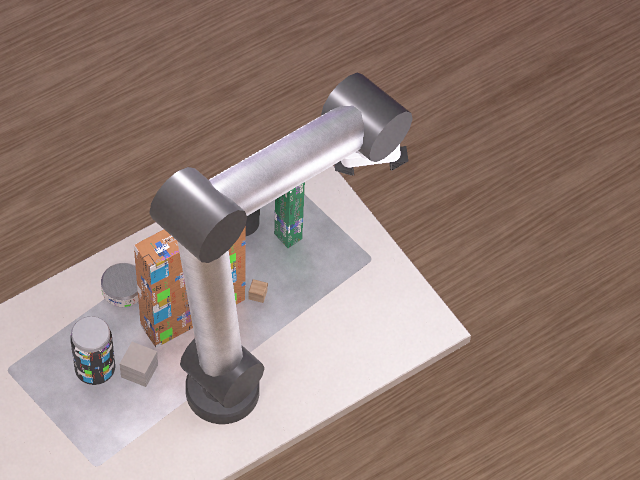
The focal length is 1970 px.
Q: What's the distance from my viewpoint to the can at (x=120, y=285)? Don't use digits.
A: twelve feet
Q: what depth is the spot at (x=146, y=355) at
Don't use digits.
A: twelve feet
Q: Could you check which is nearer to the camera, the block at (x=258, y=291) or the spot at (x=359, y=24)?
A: the block at (x=258, y=291)
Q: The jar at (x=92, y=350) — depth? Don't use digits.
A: twelve feet
